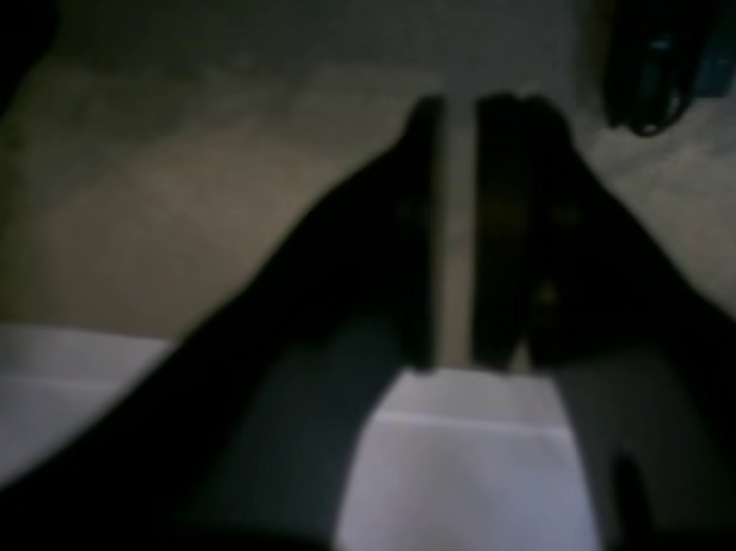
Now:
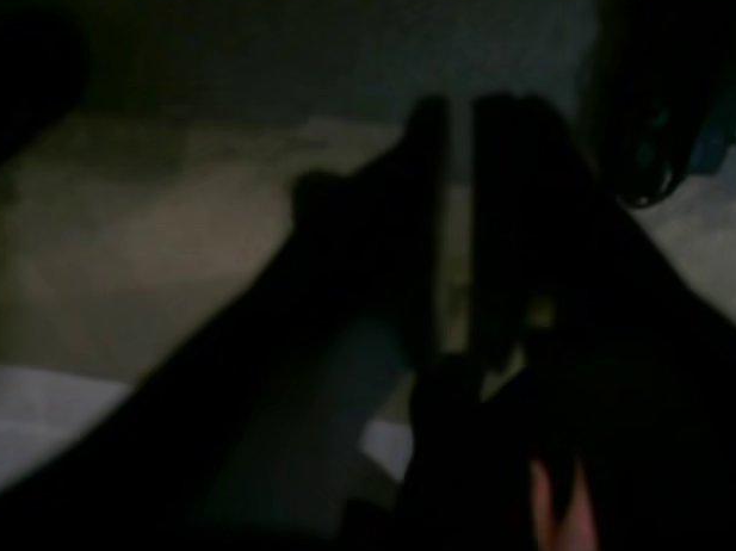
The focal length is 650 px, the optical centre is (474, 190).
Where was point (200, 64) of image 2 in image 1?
[187, 13]
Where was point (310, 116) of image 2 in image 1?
[304, 60]
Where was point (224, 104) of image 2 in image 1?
[216, 53]
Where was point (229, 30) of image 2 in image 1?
out of view
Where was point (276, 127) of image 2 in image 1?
[270, 73]
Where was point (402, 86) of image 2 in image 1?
[394, 22]
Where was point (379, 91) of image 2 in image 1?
[372, 29]
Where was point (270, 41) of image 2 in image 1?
out of view
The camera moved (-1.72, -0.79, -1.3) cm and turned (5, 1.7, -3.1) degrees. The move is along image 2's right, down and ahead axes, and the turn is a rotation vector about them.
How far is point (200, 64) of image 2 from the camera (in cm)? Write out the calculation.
Same point in image 1: (187, 13)
Lens distortion: small
Without the rotation = (187, 13) rotated by (-5, -1.7, 3.1) degrees = (178, 55)
Parallax in x = 178 - 200 = -22 px
Pixels from centre = 178 - 474 = -296 px
Depth = (focal length · move right - pixels from centre · move ahead) / parallax = (650 · (-1.72) - (-296) · (-1.3)) / (-22) = (-1118 - 384.8) / (-22) = -1502.8 / (-22) = 68.3 cm
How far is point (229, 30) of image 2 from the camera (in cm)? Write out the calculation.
Same point in image 1: out of view, so can't triangulate
Estimated depth ≈ 64.3 cm
